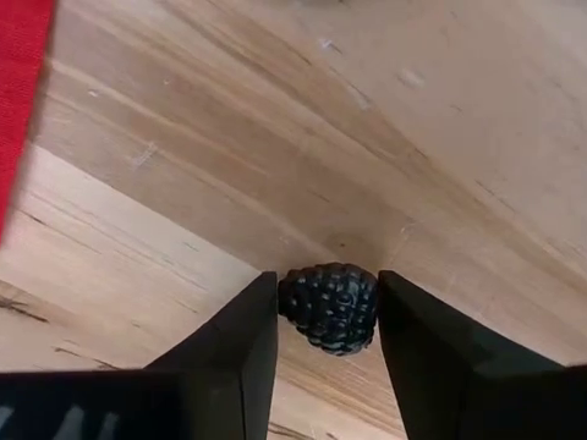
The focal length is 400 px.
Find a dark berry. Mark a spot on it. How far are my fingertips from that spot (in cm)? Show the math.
Where the fingertips would meet: pixel (334, 289), depth ≈ 10.9 cm
Dark berry: pixel (327, 309), depth ≈ 9.7 cm
Ahead = object depth − fingertip depth = 9.7 − 10.9 = -1.2 cm
Right of the fingertips ≈ -0.3 cm
Down from the fingertips ≈ 0.3 cm
Total distance = √(ahead² + right² + down²) = √((-1.2)² + (-0.3)² + 0.3²) = 1.3 cm
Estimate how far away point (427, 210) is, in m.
0.103
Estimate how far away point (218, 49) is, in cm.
8.6
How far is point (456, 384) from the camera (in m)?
0.062
